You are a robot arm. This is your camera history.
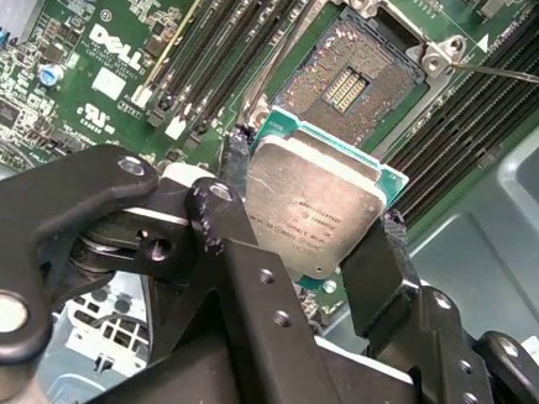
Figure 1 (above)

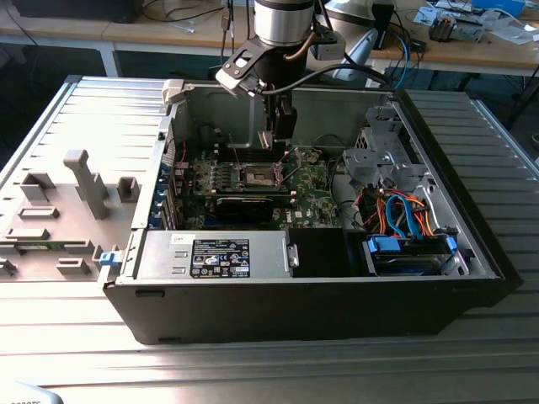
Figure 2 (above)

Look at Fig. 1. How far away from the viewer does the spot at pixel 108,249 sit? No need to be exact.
Somewhere near 105 mm.
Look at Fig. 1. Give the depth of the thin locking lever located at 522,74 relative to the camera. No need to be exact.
Approximately 234 mm.
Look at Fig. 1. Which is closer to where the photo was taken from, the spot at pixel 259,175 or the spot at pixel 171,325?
The spot at pixel 171,325.
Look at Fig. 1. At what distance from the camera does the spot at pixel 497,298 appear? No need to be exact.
It's about 212 mm away.
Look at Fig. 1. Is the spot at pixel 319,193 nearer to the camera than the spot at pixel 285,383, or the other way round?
The spot at pixel 285,383 is nearer.
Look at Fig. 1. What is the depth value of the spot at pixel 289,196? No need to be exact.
The depth is 145 mm.
